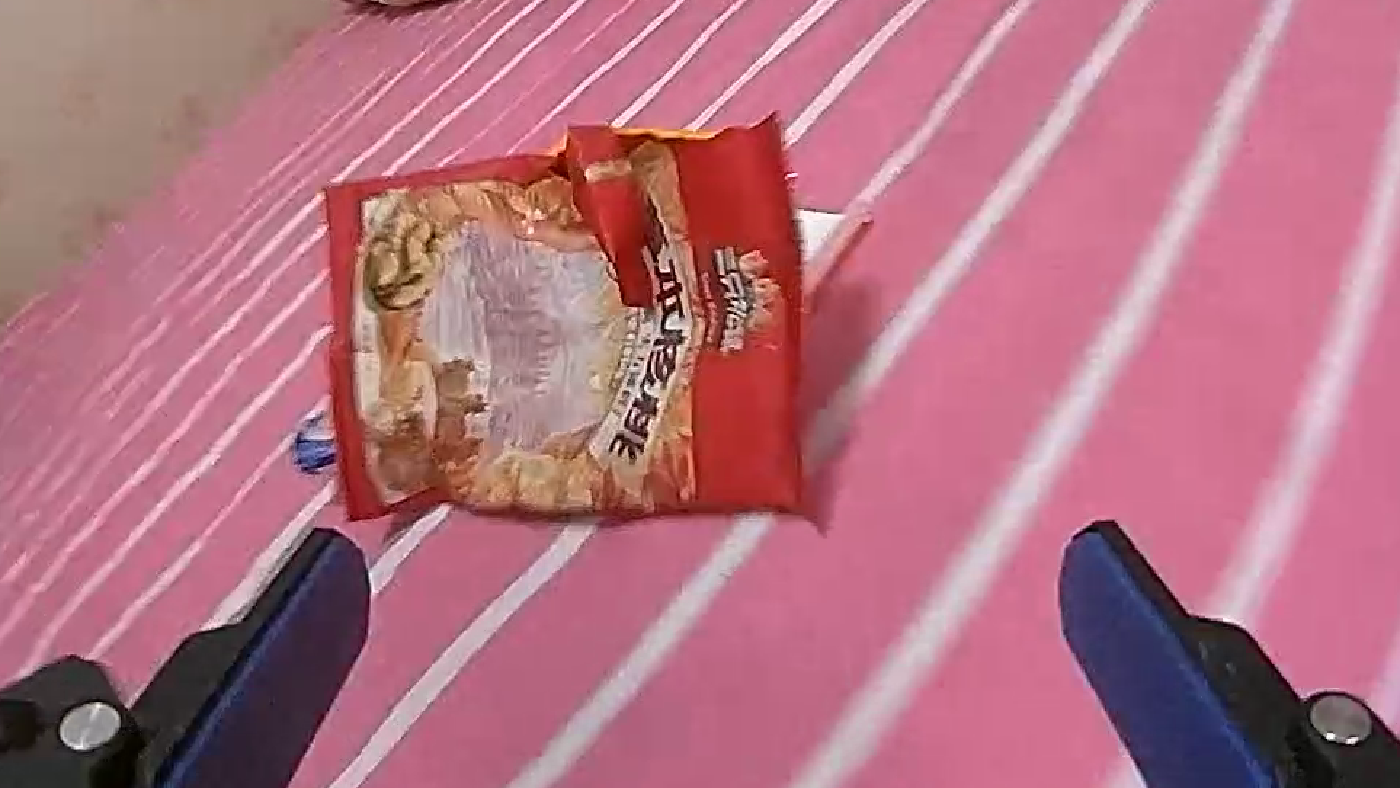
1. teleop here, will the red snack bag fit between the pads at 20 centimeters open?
Yep.
